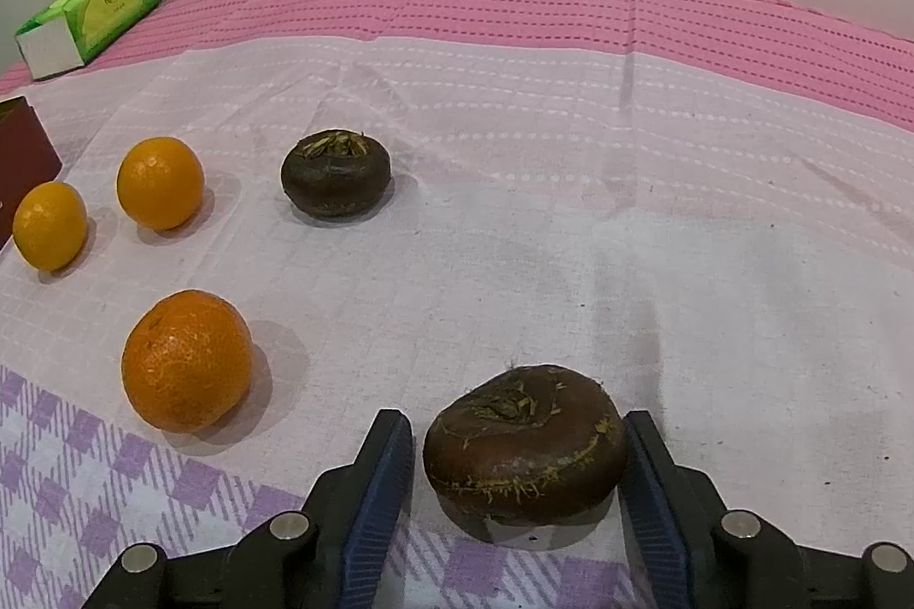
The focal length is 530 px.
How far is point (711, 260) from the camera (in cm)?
15.9
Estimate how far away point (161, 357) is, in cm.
10.4
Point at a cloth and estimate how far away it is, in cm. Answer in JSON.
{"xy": [878, 295], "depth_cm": 15.1}
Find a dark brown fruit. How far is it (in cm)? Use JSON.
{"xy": [531, 445], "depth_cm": 9.5}
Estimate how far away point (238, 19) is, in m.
0.320
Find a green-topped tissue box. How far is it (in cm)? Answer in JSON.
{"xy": [104, 17], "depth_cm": 31.9}
